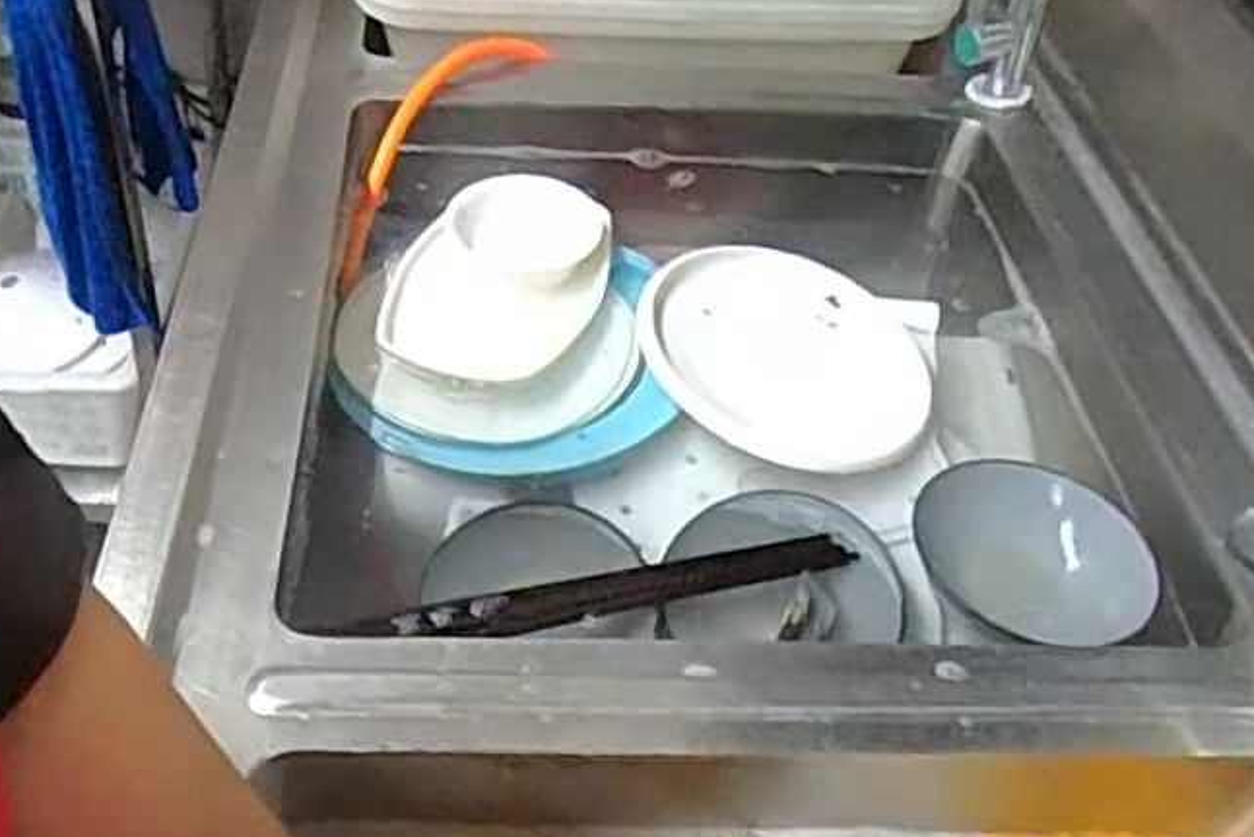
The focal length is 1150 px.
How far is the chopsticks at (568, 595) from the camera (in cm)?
64.2
